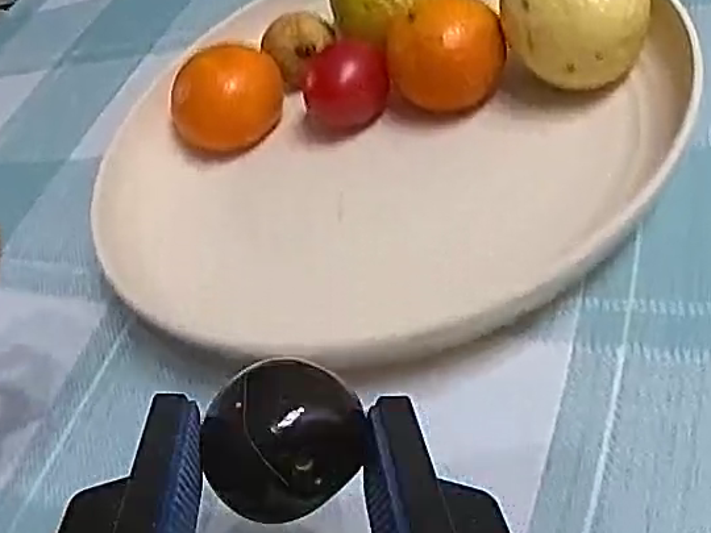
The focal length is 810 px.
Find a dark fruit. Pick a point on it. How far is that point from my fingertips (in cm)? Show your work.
Where the fingertips would meet: pixel (285, 450), depth ≈ 12.9 cm
Dark fruit: pixel (282, 461), depth ≈ 12.0 cm
Ahead = object depth - fingertip depth = 12.0 - 12.9 = -0.9 cm
Right of the fingertips ≈ -0.1 cm
Down from the fingertips ≈ -0.1 cm
Total distance = √(ahead² + right² + down²) = √((-0.9)² + (-0.1)² + (-0.1)²) = 0.9 cm
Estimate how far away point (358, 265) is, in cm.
23.6
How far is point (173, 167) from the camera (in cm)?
29.7
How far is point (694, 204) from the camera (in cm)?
20.5
